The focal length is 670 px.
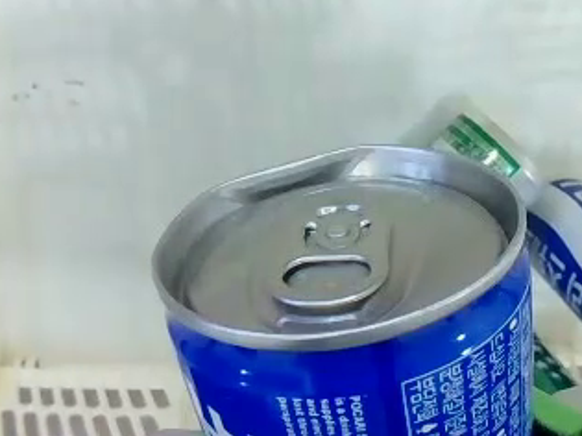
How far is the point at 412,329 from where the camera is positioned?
8.2 centimetres

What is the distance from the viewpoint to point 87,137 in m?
0.301

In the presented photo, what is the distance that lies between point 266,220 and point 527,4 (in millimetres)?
243

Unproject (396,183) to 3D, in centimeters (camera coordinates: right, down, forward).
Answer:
(1.7, -0.5, 10.8)

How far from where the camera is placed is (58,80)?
0.292 meters

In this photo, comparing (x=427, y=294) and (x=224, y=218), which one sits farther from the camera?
(x=224, y=218)

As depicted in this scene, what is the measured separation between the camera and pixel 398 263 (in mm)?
91

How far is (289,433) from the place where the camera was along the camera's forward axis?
87 mm

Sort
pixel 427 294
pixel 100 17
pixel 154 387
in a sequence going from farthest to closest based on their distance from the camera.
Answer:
1. pixel 154 387
2. pixel 100 17
3. pixel 427 294

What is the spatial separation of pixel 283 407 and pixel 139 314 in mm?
260

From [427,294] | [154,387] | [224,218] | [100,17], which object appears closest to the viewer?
[427,294]

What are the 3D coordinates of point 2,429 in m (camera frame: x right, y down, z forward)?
(-0.134, 0.098, 0.281)

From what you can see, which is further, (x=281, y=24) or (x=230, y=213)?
(x=281, y=24)

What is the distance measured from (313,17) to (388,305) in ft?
0.752

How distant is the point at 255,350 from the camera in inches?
3.35

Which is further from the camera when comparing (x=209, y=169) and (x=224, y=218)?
(x=209, y=169)

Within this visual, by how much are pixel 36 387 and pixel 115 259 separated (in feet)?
0.254

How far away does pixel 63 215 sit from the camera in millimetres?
313

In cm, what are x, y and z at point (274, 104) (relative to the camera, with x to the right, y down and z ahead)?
(-0.8, -5.2, 30.3)

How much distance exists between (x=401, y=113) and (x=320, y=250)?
8.83 inches

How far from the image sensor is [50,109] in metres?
0.296

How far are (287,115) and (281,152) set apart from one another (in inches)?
0.69

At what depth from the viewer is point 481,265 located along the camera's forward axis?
0.288 ft
